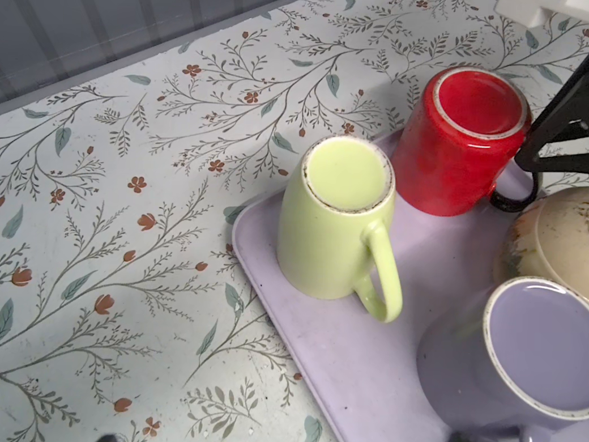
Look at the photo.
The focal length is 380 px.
> Which side of the green mug seen at (338, 196) is the midpoint between the red mug seen at (470, 120) and the green mug seen at (338, 196), right or left? Format: JSON
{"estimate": "right"}
> If a detector's box for the green mug seen at (338, 196) landed squarely on the red mug seen at (470, 120), is the box displaced to the left or right of where it belongs? Format: JSON
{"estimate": "right"}
